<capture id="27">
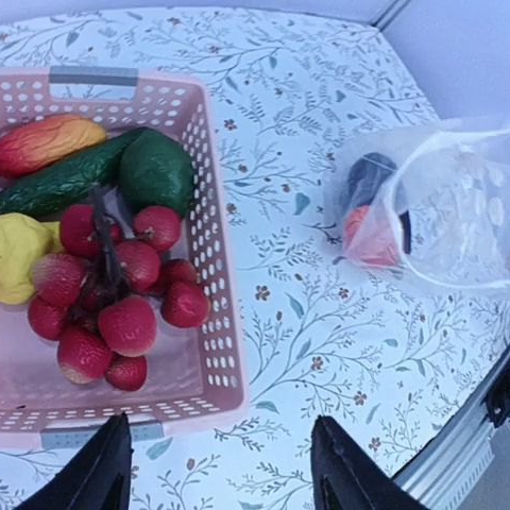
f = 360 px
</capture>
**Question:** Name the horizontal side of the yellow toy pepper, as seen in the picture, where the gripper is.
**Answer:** right

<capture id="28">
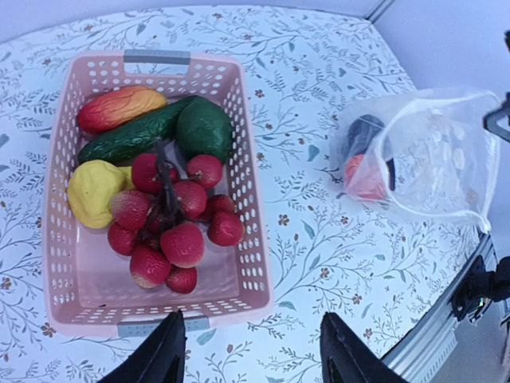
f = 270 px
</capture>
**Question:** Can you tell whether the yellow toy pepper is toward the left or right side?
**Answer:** left

